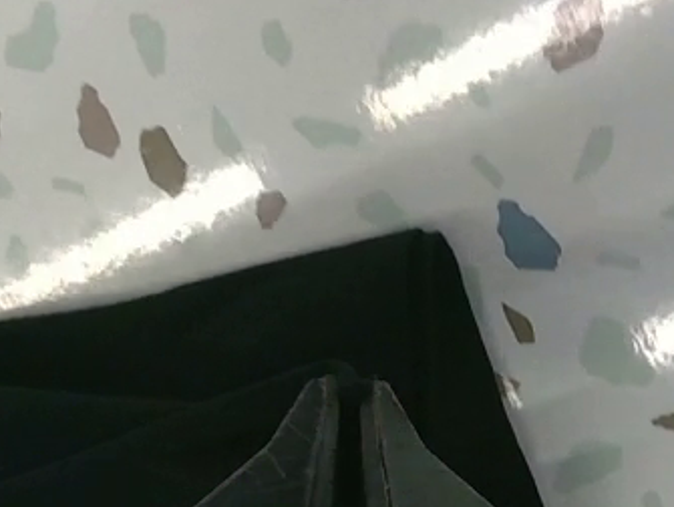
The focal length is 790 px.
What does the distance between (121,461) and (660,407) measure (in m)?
0.156

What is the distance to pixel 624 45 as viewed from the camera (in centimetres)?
19.1

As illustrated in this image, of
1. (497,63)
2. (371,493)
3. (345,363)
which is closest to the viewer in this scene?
(371,493)

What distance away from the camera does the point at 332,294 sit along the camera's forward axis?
0.220 meters

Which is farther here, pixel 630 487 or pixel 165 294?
pixel 165 294

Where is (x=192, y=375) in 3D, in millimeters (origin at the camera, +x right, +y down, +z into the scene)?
(-43, 36, 235)

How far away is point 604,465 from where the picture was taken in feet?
0.688

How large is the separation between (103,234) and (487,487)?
133 mm

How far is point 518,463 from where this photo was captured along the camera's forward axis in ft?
0.700

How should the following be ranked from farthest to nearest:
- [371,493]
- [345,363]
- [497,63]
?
1. [345,363]
2. [497,63]
3. [371,493]

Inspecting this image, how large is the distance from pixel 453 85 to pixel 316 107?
0.120 ft

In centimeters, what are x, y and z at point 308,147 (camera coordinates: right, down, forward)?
(-0.7, -2.8, 21.6)

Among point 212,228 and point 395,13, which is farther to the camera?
point 212,228

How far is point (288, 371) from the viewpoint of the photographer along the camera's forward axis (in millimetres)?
222

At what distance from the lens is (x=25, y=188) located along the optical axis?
0.793 feet

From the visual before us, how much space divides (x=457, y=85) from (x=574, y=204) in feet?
0.139

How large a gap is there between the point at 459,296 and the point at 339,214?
0.130ft

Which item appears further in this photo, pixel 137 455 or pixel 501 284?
pixel 137 455

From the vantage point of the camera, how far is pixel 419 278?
213 mm

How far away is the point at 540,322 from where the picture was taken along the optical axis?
208 millimetres

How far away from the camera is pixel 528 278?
207 mm

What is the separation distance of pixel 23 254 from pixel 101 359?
0.041 m

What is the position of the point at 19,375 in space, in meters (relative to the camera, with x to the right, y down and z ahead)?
(-0.101, 0.039, 0.251)
